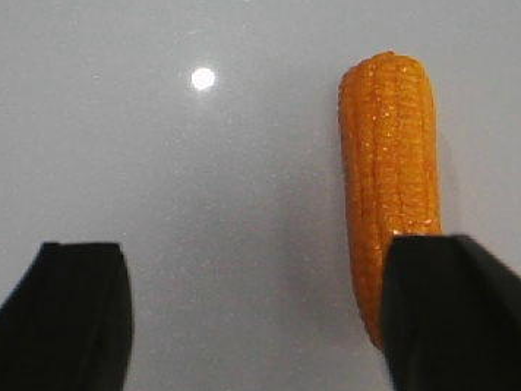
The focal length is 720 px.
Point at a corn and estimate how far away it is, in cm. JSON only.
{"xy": [387, 106], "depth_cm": 32.1}
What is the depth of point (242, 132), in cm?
37.7
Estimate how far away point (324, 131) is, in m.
0.370
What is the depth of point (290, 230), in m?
0.348
